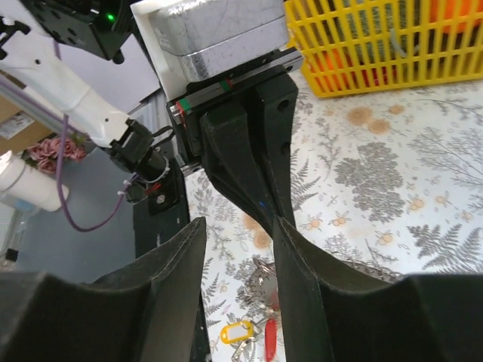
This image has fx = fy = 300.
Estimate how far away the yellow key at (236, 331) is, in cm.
36.7
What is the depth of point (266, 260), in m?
0.43
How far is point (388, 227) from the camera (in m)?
0.37
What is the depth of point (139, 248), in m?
0.56
